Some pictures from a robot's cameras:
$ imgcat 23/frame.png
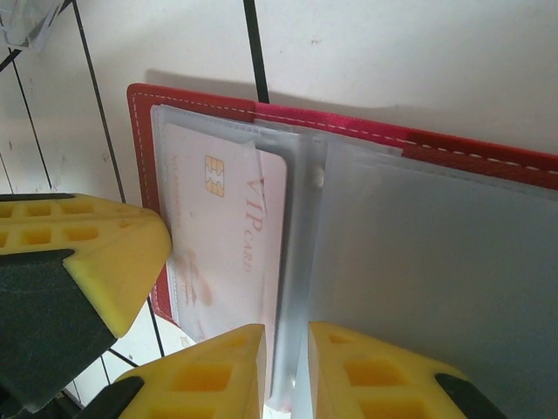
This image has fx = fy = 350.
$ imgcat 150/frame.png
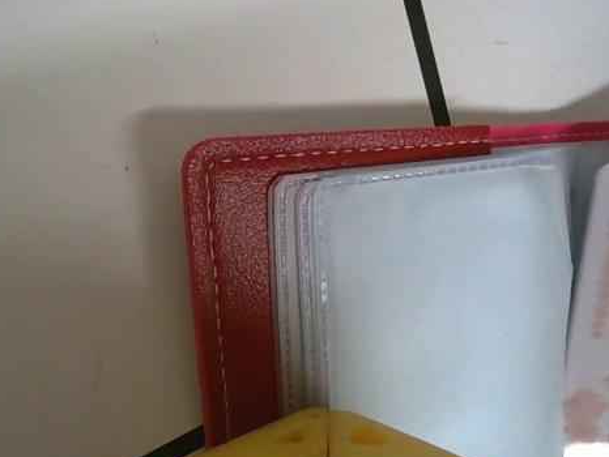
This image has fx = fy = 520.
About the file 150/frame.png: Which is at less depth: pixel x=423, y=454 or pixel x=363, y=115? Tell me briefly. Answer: That would be pixel x=423, y=454.
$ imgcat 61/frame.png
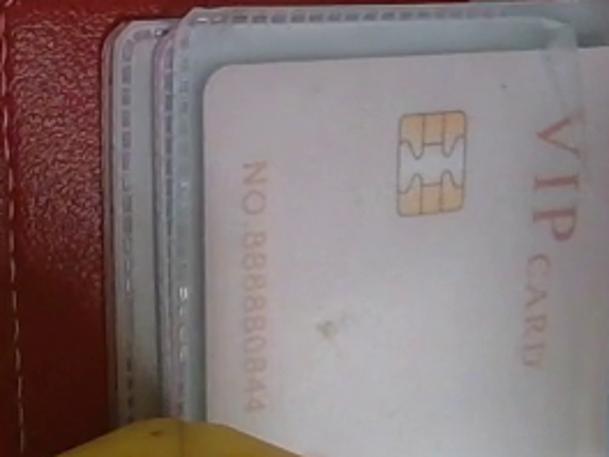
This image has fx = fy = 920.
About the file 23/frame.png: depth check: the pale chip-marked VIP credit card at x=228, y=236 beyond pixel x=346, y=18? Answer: Yes
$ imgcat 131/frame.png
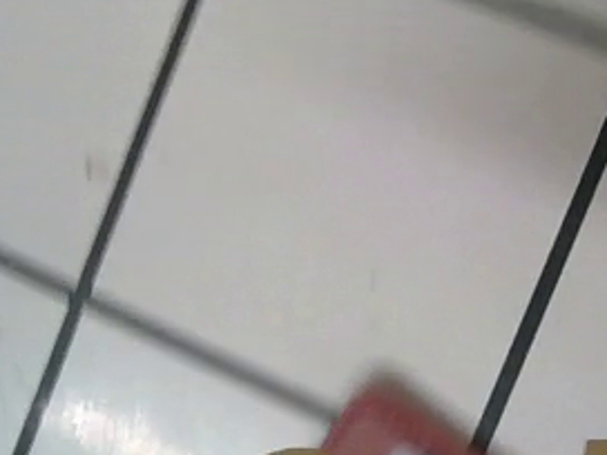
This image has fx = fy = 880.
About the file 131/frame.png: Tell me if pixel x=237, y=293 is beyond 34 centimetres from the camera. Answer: No
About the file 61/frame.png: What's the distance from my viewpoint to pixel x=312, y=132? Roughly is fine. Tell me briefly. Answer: Somewhere near 9 centimetres.
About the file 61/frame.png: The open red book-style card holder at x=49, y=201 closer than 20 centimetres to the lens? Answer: Yes
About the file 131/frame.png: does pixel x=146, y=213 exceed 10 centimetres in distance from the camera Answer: Yes
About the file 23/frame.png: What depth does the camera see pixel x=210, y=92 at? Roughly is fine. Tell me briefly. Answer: Roughly 11 centimetres.
